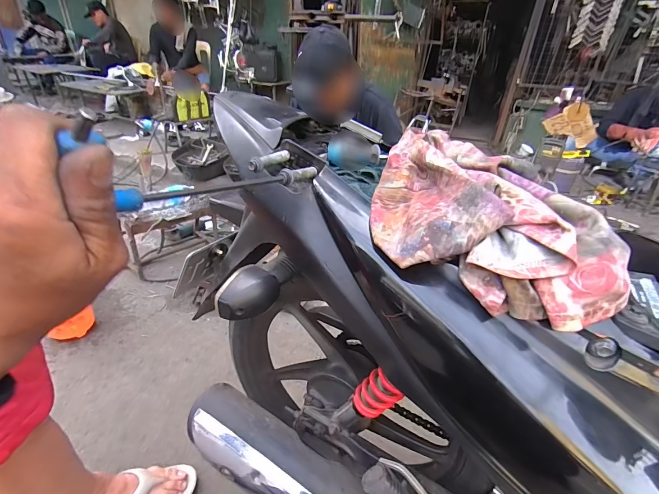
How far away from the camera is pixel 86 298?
17.8 cm

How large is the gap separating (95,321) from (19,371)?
34.17 inches

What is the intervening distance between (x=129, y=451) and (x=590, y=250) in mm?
1037

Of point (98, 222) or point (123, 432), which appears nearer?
point (98, 222)

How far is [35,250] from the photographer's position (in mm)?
143

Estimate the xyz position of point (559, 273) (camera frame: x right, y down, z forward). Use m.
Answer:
(0.175, 0.020, 0.259)

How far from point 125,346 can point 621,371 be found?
124.5 cm

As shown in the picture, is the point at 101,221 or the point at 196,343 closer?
the point at 101,221

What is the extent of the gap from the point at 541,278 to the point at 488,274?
1.56 inches

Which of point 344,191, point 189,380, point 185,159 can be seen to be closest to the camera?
point 344,191

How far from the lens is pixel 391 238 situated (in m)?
0.317

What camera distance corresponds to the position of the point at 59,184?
0.147 meters

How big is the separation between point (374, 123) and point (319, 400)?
107.2 cm

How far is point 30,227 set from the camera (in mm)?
140

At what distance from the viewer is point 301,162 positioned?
41.4 centimetres

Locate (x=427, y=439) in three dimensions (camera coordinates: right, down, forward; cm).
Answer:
(17.1, 33.6, 59.3)

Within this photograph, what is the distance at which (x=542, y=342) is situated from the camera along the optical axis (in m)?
0.284

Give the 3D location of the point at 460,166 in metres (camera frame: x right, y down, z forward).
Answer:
(0.142, -0.088, 0.368)

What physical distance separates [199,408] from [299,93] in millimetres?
1116

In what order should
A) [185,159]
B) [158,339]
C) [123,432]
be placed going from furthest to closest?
[185,159] → [158,339] → [123,432]

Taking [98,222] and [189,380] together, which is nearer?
[98,222]

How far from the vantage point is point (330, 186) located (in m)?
0.368

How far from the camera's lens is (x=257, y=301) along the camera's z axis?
1.311 feet
